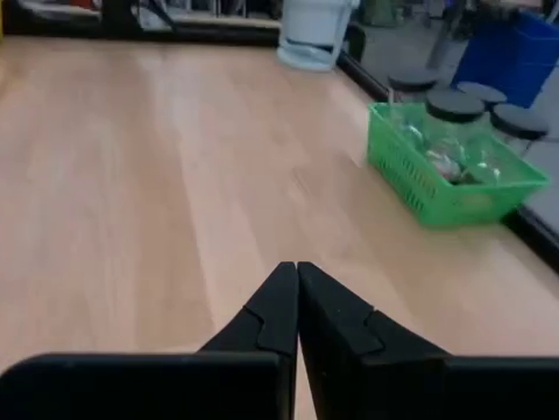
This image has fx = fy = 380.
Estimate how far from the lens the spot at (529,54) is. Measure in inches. The depth is 97.4 in.
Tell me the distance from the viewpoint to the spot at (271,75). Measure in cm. Roughly 59.0 cm.
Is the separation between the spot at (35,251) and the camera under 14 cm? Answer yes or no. No.
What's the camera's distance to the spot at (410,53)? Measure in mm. Its depth is about 3336 mm.
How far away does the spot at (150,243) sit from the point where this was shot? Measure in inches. Around 11.2 in.
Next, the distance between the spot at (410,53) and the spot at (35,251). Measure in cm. About 361.7 cm, straight-line.
